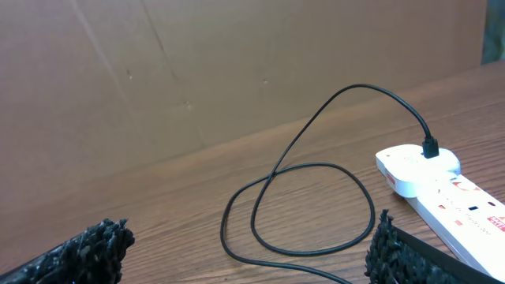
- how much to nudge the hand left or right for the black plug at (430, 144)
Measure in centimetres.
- Right 18.4cm.
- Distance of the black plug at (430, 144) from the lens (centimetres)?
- 26.1cm.
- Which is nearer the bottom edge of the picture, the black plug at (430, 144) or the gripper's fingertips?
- The gripper's fingertips.
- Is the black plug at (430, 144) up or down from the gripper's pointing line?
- Down.
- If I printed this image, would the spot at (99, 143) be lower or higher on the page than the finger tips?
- Higher.
